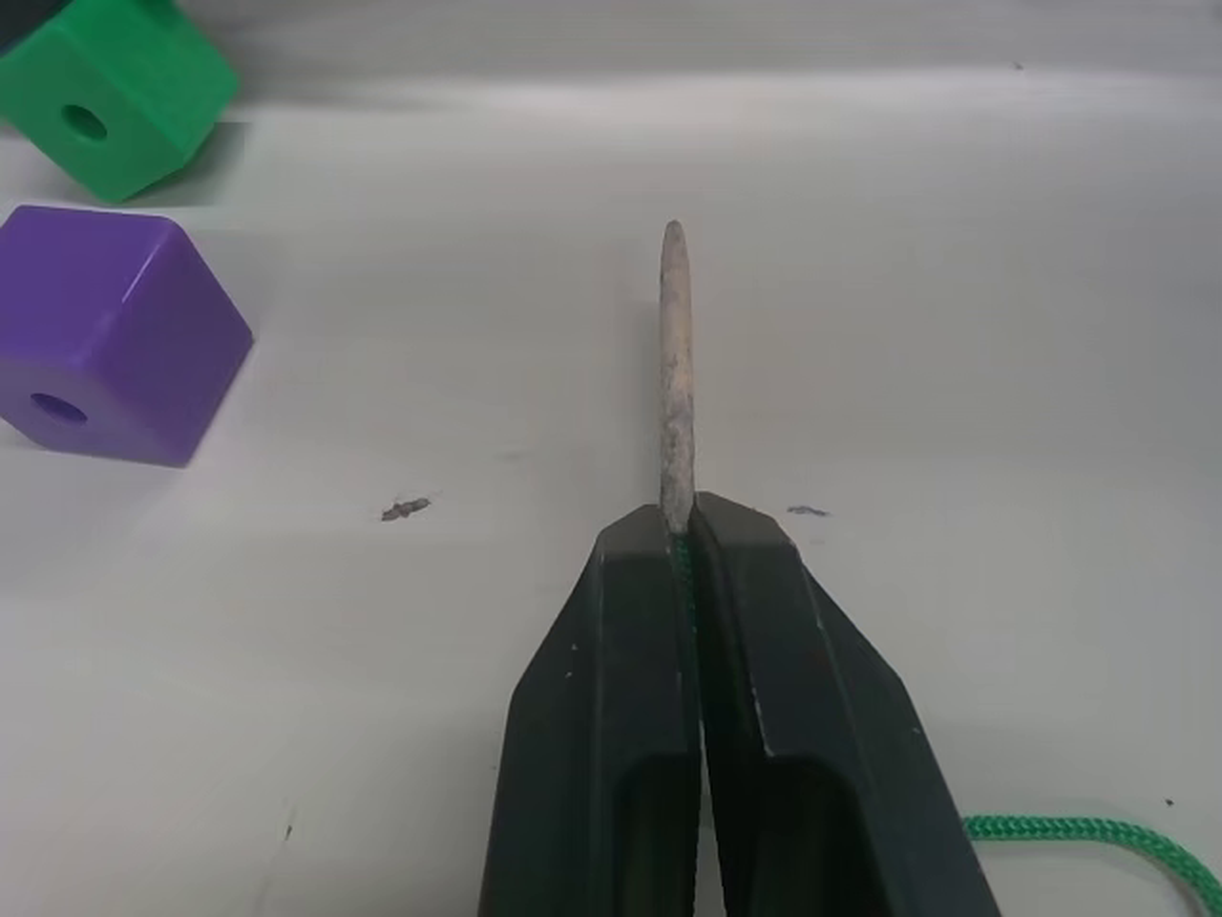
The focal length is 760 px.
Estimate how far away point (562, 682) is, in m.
0.066
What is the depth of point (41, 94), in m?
0.135
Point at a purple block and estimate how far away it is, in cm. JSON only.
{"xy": [115, 335], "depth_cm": 10.4}
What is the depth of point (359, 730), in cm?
9.8
